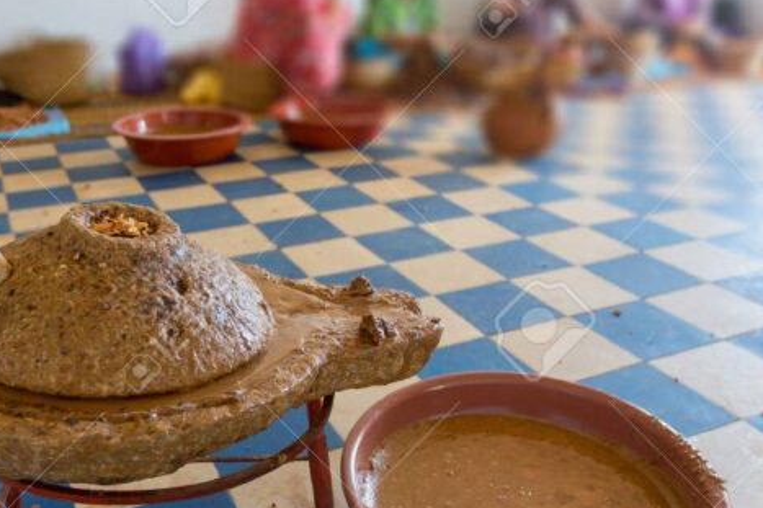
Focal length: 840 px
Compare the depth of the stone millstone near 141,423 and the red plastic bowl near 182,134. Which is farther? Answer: red plastic bowl
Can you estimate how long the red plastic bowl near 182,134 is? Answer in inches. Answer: 14.8
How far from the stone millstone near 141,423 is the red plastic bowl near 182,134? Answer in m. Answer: 1.934
